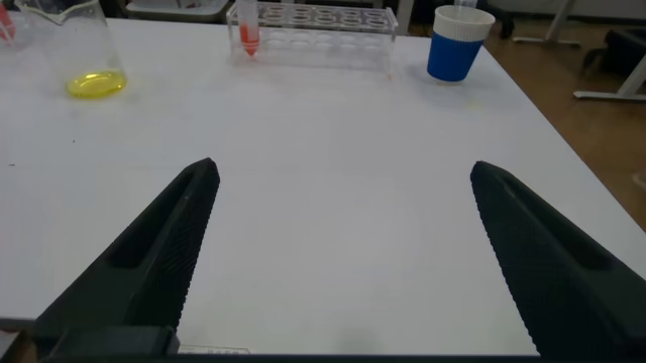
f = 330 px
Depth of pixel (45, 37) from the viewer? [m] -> 0.357 meters.
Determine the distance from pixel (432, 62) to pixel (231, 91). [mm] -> 294 millimeters.
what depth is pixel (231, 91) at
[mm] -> 446 millimeters.
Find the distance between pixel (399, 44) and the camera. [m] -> 0.592 meters.
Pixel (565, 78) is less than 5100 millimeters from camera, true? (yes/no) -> Yes.
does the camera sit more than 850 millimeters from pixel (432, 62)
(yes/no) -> No.
